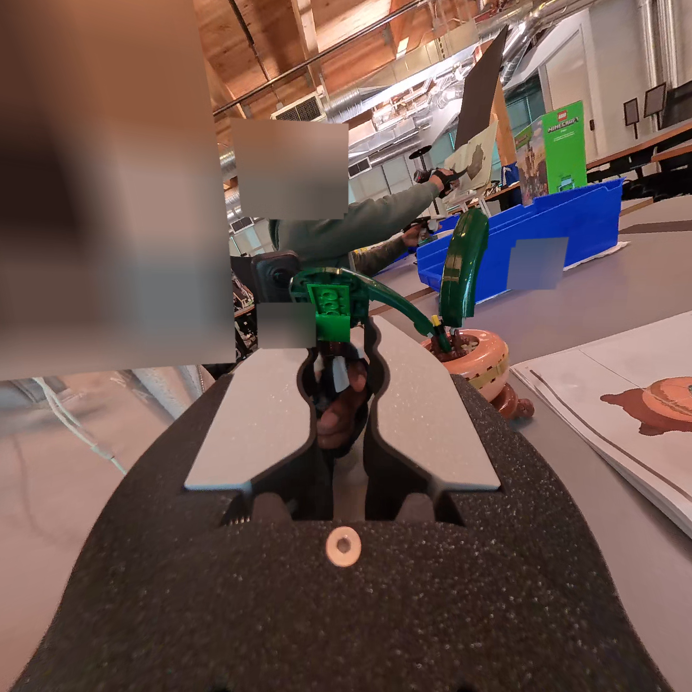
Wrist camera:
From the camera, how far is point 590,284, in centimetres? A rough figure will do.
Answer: 40cm.
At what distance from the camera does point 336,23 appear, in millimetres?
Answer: 3663mm.
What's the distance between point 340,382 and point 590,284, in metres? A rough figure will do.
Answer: 0.41m.
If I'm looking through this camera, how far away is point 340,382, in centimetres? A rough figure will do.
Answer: 21cm.
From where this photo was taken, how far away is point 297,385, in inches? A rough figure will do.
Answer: 3in.
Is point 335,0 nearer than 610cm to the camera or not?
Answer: Yep.
